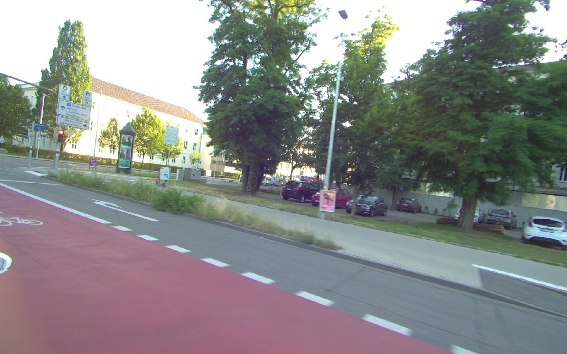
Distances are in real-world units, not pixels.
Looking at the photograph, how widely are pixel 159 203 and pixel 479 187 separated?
16.9 metres

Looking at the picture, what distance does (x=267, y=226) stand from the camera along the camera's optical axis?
8783 mm

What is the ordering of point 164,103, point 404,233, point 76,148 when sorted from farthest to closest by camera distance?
point 164,103, point 76,148, point 404,233

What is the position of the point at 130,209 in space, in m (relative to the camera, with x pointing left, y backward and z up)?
(5.41, -10.20, -0.83)

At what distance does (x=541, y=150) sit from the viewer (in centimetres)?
1489

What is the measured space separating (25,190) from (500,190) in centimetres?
2192

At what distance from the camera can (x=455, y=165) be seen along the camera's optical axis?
59.7ft

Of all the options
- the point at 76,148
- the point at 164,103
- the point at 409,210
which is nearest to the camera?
the point at 409,210

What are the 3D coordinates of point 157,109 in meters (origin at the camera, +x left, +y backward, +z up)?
(31.53, -72.26, 18.11)

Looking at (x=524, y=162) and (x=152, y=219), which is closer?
(x=152, y=219)

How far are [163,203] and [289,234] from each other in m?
5.37

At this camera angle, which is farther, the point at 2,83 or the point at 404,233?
the point at 2,83

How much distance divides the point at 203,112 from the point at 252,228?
630 inches

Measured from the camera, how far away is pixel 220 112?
66.5 ft

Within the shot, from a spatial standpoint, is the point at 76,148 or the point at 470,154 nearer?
the point at 470,154

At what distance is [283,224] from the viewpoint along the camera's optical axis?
9.09 metres

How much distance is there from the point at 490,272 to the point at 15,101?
2411 inches

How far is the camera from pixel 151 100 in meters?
73.7

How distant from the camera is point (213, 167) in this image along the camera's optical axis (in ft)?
243

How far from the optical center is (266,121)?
21.8 meters

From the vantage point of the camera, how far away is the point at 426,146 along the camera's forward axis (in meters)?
16.5

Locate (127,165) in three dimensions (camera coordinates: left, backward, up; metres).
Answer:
(16.82, -31.11, 1.99)

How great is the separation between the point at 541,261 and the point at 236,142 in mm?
17353
